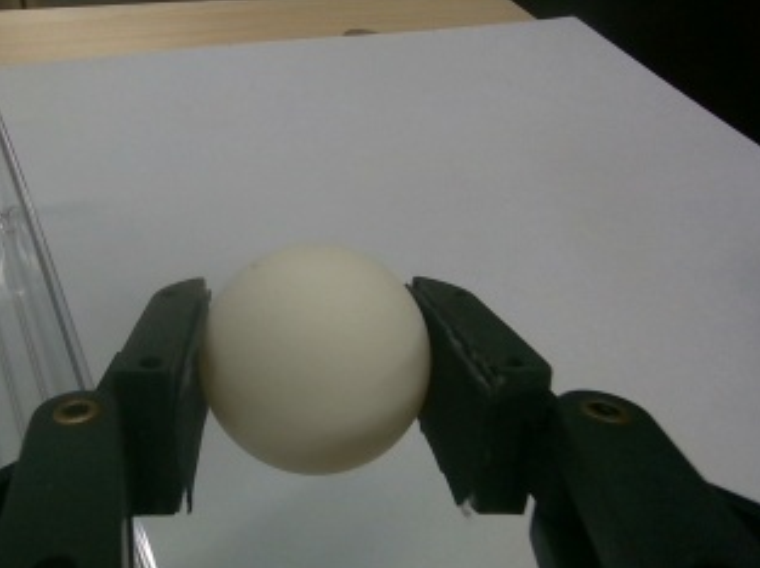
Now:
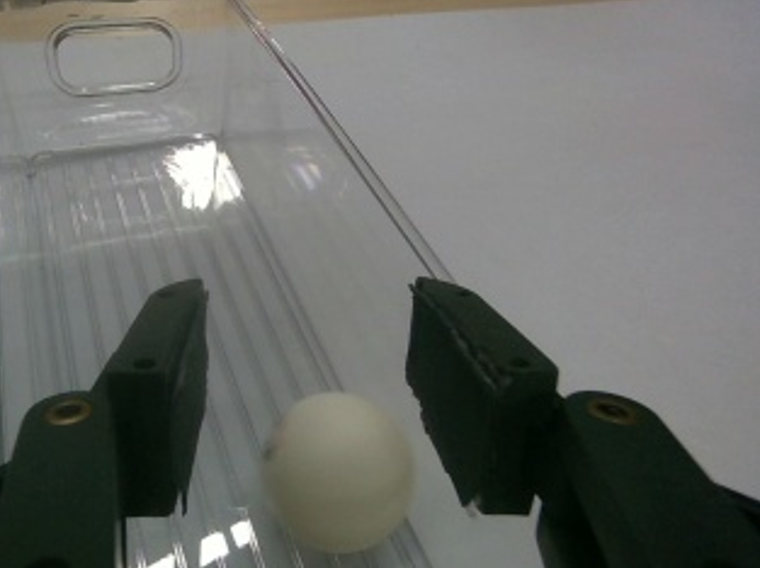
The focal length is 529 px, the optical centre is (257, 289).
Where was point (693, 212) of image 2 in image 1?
[498, 276]
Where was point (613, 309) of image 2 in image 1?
hidden
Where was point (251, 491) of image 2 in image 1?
out of view
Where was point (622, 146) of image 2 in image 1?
[443, 202]
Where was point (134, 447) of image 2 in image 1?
on the gripper
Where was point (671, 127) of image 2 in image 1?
[491, 177]
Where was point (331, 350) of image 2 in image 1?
hidden
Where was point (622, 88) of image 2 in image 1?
[452, 132]
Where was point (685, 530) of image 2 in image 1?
on the gripper
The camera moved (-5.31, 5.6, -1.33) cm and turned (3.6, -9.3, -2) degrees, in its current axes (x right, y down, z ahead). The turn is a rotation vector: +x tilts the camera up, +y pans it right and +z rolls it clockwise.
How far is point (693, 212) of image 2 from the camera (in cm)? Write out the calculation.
In image 1: (498, 276)
Lens distortion: small
With the camera's turn undone = (498, 276) rotated by (-3.6, 9.3, 2) degrees = (611, 320)
Parallax in y = 320 - 212 = 108 px
Pixels from centre = 320 - 289 = 31 px
Depth = (focal length × move down - pixels from centre × move ahead) / parallax = (529 × 5.6 - 31 × (-1.33)) / 108 = (2962.4 - (-41.23)) / 108 = 3003.63 / 108 = 27.8 cm
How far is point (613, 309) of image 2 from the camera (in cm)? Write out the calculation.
In image 1: hidden, so can't triangulate
Depth by eye ≈ 22.3 cm
